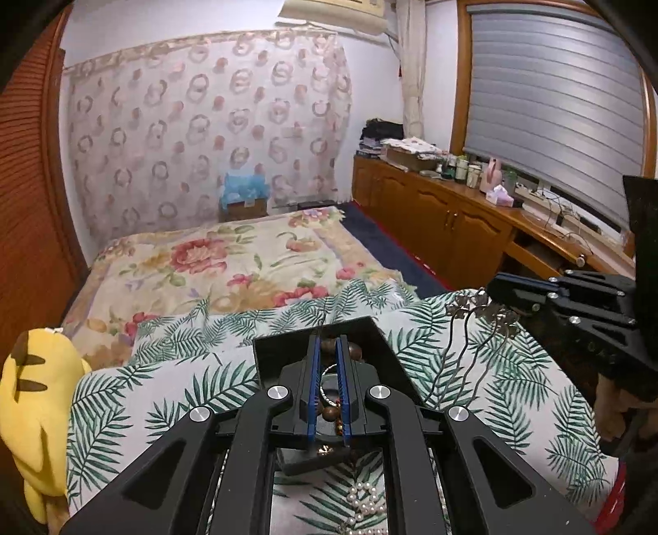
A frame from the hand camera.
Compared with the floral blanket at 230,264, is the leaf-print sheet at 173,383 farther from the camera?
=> no
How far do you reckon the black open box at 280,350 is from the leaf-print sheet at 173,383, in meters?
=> 0.140 m
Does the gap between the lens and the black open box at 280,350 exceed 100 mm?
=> yes
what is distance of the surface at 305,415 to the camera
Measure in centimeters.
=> 7.3 cm
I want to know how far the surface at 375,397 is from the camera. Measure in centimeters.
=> 7.6 cm
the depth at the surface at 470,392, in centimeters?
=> 25.0 cm
